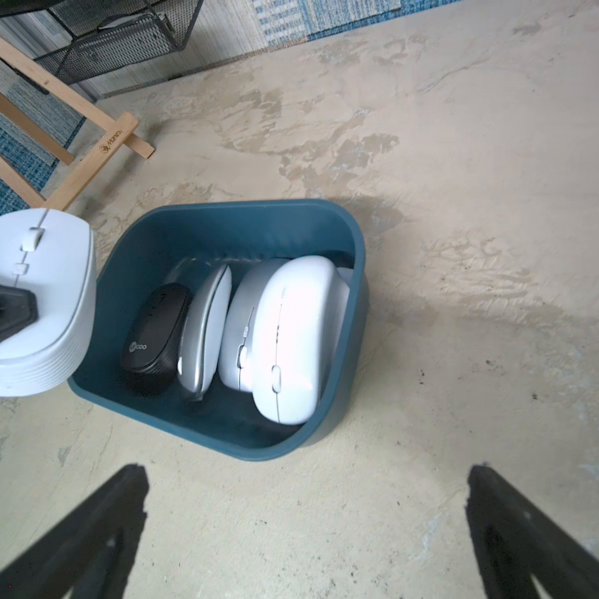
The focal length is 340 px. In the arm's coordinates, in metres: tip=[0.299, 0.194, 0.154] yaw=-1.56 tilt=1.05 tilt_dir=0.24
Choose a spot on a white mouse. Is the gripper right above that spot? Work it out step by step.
White mouse: pixel (299, 315)
Spot straight below the gripper: (393, 503)
Gap right in the image ≈ -0.036 m
Gap up in the image ≈ 0.097 m
Image right, in the arm's axes = (cos(yaw), sin(yaw)) = (cos(-1.56), sin(-1.56)) = (0.011, -1.000)
Image up, in the arm's axes = (-sin(yaw), cos(yaw)) = (1.000, 0.011)
Move = gap right · image right + gap up · image up = -0.036 · (0.011, -1.000) + 0.097 · (1.000, 0.011) = (0.097, 0.037) m
Target = tip + move = (0.299, 0.194) + (0.097, 0.037) = (0.396, 0.231) m
Distance to move = √(0.097² + 0.037²) = 0.104 m
Lined up (within 0.02 m)? 0.104 ≥ 0.02, so no
